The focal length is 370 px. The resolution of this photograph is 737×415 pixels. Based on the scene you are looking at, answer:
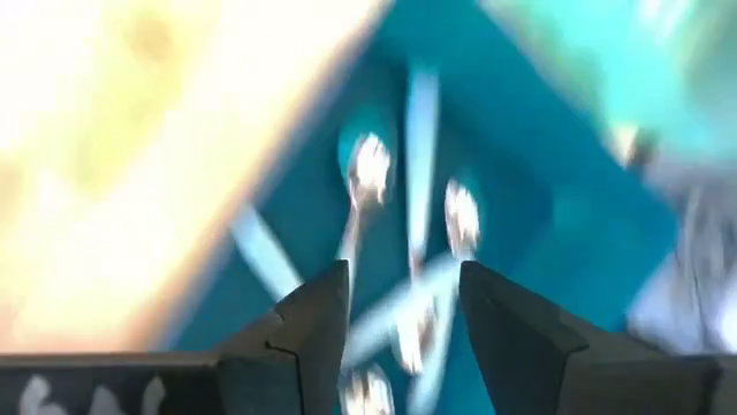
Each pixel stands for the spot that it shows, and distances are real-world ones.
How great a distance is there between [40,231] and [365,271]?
14.6 cm

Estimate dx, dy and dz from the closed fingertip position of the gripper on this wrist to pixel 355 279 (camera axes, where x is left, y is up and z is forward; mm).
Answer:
(19, -19, 97)

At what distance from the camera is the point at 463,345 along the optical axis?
0.234 m

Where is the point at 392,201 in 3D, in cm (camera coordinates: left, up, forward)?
(-1.1, 0.5, 19.8)

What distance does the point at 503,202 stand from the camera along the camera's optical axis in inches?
8.71

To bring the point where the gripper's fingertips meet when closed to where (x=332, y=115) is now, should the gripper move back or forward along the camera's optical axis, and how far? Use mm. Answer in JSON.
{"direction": "forward", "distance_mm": 65}

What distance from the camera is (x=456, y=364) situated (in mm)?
234

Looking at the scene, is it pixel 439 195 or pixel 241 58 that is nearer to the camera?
pixel 241 58

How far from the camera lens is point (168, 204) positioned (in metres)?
0.165

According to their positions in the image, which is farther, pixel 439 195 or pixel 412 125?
pixel 439 195

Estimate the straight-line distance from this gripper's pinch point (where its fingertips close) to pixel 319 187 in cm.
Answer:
8.8

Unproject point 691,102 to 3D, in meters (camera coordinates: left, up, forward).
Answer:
(-0.204, 0.069, 0.235)

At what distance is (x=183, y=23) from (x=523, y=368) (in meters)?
0.163

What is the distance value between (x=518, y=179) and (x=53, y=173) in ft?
0.739

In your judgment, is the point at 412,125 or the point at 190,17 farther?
the point at 412,125

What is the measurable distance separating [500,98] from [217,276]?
0.536ft

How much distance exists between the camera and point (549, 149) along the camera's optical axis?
0.643 ft

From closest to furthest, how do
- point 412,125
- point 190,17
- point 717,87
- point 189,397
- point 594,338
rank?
1. point 189,397
2. point 594,338
3. point 190,17
4. point 412,125
5. point 717,87

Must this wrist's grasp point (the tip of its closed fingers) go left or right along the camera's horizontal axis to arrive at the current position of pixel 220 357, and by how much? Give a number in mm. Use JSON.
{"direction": "left", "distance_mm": 25}

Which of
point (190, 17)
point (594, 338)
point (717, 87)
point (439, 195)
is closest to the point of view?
point (594, 338)

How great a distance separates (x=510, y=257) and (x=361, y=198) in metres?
0.105

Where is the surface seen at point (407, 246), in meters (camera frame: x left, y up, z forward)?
(-0.020, -0.020, 0.209)

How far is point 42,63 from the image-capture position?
0.440ft

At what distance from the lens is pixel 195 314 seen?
0.185 meters

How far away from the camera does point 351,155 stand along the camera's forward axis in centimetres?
18.2

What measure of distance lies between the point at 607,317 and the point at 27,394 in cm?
20.2

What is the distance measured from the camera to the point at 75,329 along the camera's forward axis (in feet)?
0.554
